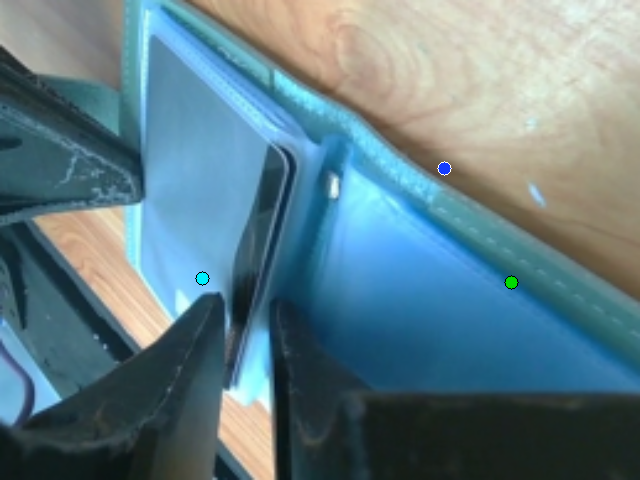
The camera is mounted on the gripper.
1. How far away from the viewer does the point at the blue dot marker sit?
10.3cm
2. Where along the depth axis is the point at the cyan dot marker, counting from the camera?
16.7cm
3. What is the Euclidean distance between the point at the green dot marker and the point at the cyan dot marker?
9.3cm
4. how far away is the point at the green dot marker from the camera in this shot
10.3cm
